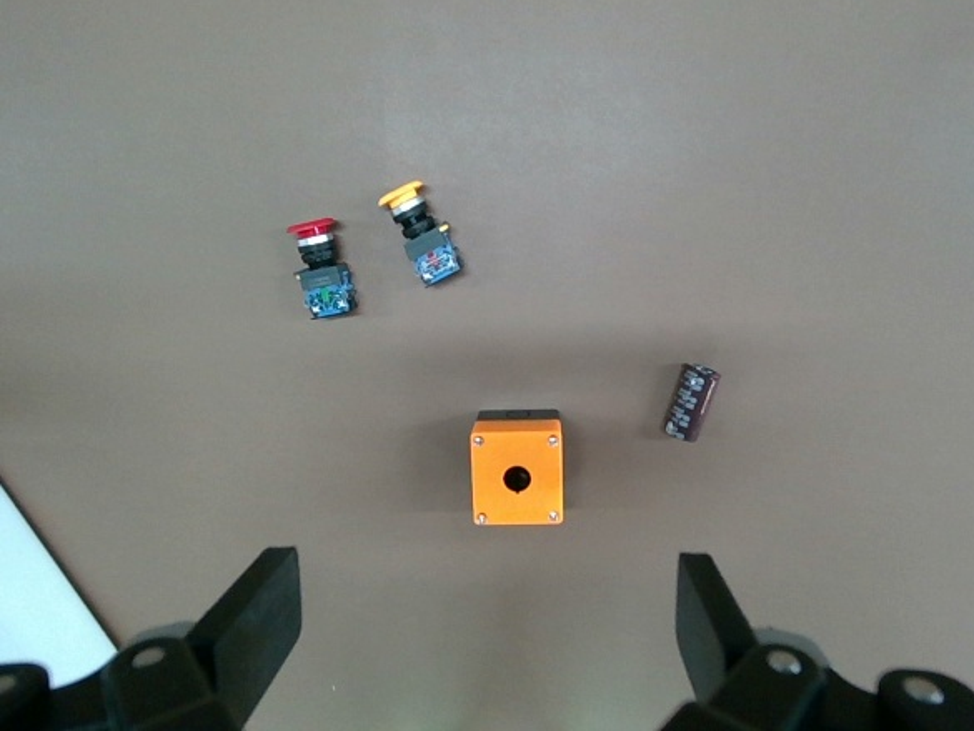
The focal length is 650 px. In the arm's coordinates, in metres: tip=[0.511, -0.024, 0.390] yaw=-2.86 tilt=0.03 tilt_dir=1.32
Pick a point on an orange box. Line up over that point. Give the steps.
Orange box: at (520, 468)
Spot straight below the gripper: (527, 338)
Gap right in the picture ~ -0.006 m
Gap up in the picture ~ -0.099 m
Picture right, in the arm's axes = (cos(yaw), sin(yaw)) = (cos(-2.86), sin(-2.86)) = (-0.961, -0.278)
Picture up, in the arm's axes = (-sin(yaw), cos(yaw)) = (0.278, -0.961)
Move = gap right * picture right + gap up * picture up = -0.006 * (-0.961, -0.278) + (-0.099) * (0.278, -0.961) = (-0.022, 0.097) m
Goal = tip + move = (0.511, -0.024) + (-0.022, 0.097) = (0.489, 0.073) m
Length of the move = sqrt((-0.022)**2 + 0.097**2) = 0.099 m
Lined up before the move (within 0.02 m)? 0.099 >= 0.02, so no
